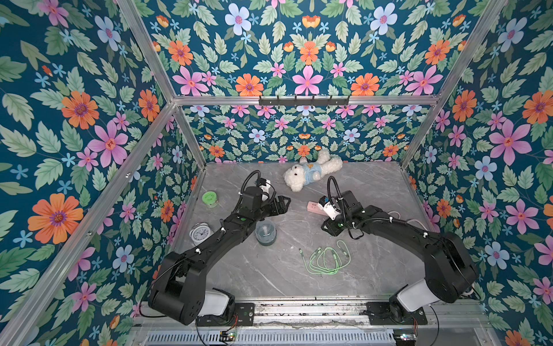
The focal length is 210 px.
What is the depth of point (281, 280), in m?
0.834
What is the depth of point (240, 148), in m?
1.179
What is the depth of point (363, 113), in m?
1.021
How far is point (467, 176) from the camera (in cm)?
82.7
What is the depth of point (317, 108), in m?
1.007
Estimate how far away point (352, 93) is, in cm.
94.4
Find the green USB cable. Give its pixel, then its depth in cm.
(326, 261), 87.7 cm
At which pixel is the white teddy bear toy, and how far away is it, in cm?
(296, 176), 106.1 cm
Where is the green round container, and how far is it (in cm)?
(209, 198), 102.0 cm
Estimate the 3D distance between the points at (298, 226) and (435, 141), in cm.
76.6
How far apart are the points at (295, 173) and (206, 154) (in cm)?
55.0
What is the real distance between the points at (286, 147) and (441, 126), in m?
0.753
